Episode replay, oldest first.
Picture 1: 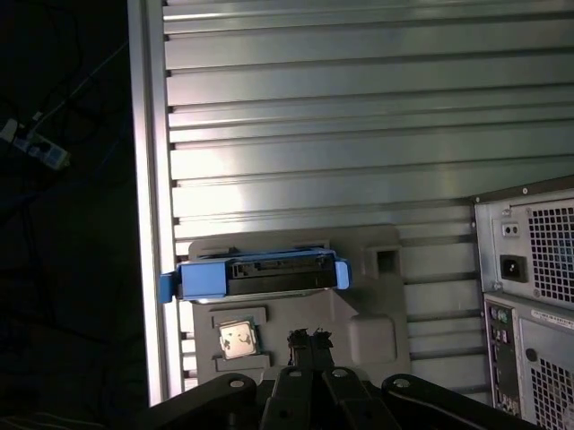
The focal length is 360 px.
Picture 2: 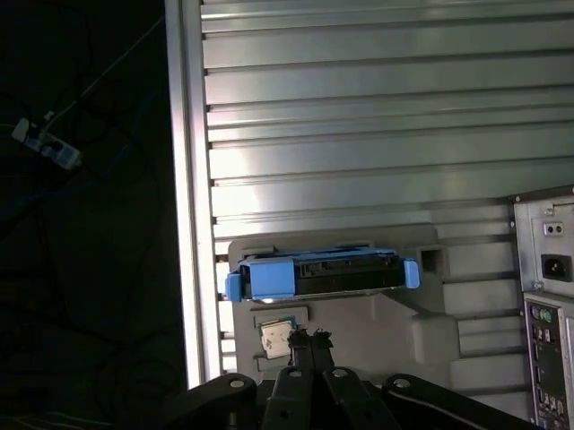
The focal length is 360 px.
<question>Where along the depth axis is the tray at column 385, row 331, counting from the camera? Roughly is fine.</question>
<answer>360 mm</answer>
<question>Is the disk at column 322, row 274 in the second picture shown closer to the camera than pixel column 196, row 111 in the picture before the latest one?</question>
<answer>Yep</answer>
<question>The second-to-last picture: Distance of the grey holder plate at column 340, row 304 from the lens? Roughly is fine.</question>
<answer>351 mm</answer>
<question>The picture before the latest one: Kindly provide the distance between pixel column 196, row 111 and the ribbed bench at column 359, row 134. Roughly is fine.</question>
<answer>175 mm</answer>
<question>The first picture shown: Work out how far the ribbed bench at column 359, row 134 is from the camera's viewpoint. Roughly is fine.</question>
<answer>376 mm</answer>
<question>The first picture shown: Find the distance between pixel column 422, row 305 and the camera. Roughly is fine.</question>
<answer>369 mm</answer>
